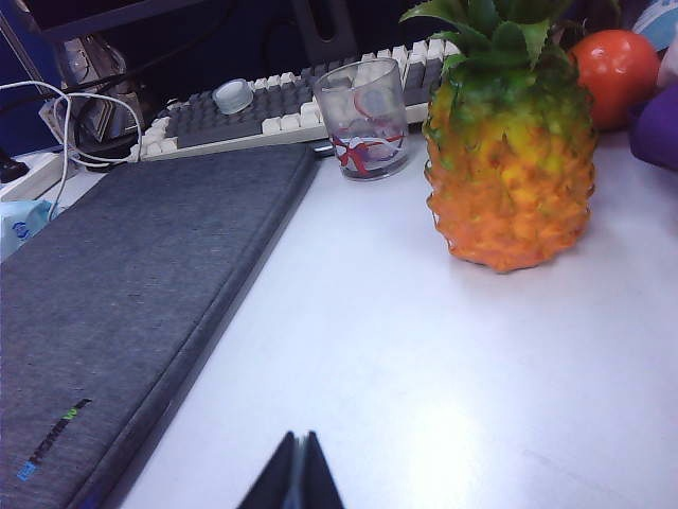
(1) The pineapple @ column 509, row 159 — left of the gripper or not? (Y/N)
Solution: N
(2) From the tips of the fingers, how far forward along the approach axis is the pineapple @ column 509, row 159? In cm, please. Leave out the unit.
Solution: 18.3
